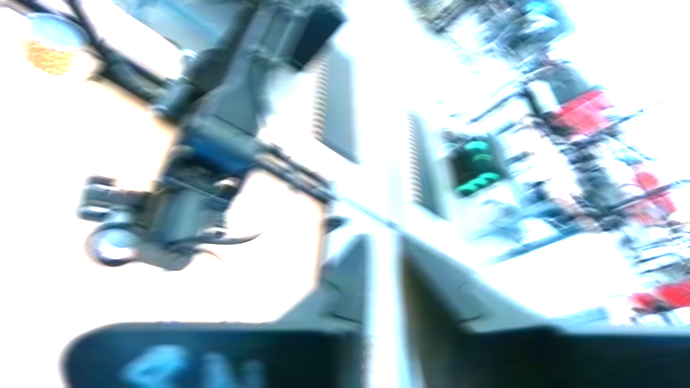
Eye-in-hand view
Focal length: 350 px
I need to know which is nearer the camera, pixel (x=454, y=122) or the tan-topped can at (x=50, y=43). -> The tan-topped can at (x=50, y=43).
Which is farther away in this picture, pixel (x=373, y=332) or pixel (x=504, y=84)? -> Pixel (x=504, y=84).
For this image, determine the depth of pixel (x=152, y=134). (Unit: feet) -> 2.1 ft.
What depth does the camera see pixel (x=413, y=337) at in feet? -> 0.3 ft.
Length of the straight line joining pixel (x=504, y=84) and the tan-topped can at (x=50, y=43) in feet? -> 15.8 ft.
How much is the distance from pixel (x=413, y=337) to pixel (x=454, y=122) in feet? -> 15.9 ft.
